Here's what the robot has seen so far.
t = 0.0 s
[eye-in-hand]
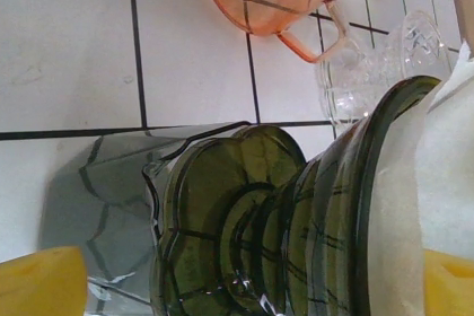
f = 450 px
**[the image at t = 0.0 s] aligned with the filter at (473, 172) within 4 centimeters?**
Nope

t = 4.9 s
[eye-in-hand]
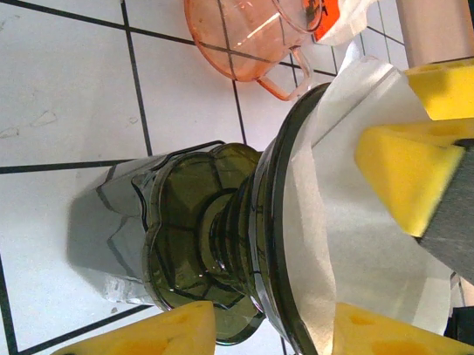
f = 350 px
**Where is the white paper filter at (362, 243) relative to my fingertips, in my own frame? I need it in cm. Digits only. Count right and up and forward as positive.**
(3.4, 0.1, 3.5)

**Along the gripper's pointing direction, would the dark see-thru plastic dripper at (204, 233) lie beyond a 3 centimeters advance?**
Yep

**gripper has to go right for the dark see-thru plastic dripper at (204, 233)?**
Nope

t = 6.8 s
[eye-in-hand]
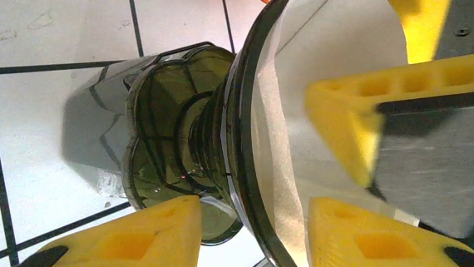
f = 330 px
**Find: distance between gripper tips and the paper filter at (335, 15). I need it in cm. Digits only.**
7.2

